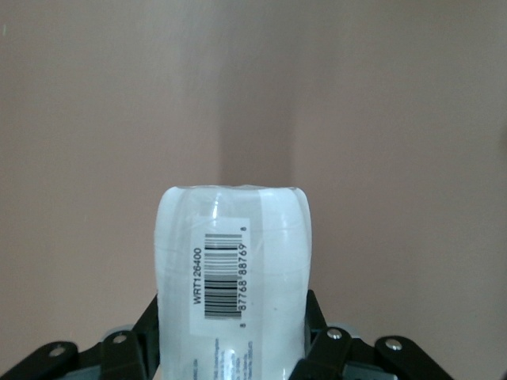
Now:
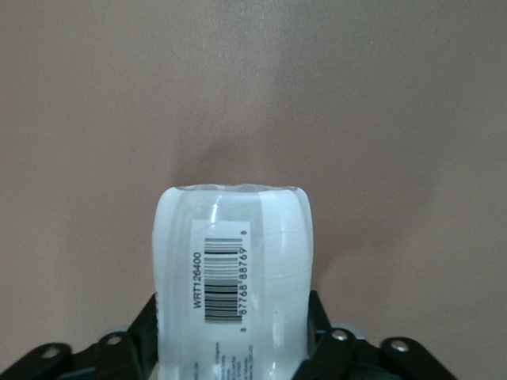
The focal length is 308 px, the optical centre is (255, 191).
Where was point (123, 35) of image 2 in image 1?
hidden
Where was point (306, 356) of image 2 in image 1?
[303, 354]
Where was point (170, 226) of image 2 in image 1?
moved
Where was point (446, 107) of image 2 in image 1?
[347, 215]
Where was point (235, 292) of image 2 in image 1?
moved
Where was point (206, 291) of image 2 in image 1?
moved
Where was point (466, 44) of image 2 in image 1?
[351, 185]
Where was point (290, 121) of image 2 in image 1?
hidden
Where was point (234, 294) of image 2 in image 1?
moved
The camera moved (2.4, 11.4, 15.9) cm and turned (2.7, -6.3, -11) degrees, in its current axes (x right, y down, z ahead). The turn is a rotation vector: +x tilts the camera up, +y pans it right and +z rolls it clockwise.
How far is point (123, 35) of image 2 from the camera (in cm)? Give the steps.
Same point in image 1: hidden, so can't triangulate
Depth by eye ~ 17.5 cm
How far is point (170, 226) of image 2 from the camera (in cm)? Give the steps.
Same point in image 1: it moved, so can't triangulate
Depth by eye ~ 11.8 cm
